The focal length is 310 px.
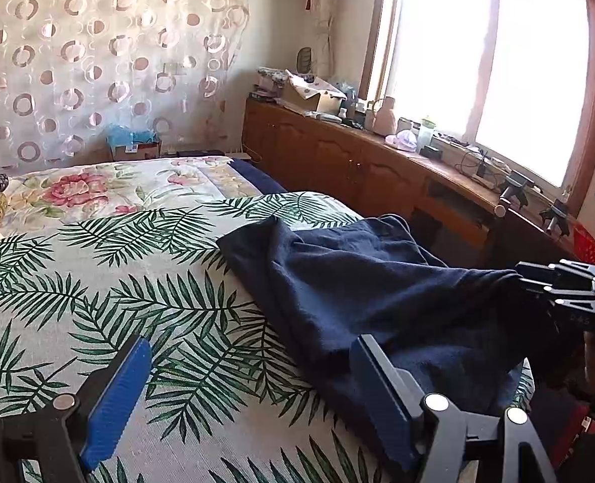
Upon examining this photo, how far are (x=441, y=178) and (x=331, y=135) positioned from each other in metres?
0.642

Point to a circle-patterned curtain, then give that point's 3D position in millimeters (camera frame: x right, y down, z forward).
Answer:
(82, 59), at (-1183, -1105, 1245)

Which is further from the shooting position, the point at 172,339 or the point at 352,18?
the point at 352,18

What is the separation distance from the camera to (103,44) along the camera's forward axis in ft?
4.205

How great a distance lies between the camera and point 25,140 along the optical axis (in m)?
1.235

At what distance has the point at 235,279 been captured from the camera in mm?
296

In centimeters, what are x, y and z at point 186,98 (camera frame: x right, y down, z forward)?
(-69.0, -95.6, 179.4)

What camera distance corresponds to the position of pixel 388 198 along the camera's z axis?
4.559 feet

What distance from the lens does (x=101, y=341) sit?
193 millimetres

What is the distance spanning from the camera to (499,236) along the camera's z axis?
0.672m

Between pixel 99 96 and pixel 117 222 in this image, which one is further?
pixel 99 96

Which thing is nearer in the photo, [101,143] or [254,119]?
[101,143]

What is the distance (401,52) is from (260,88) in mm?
1005

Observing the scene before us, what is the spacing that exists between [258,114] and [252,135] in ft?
0.534

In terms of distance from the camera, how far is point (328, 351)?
0.202m

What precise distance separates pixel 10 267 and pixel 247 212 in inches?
12.33

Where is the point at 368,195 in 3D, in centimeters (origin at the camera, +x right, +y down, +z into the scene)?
(34.8, -22.3, 147.7)

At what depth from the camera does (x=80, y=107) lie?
139.1 centimetres

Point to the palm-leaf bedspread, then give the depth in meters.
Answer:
(136, 274), 0.268 meters
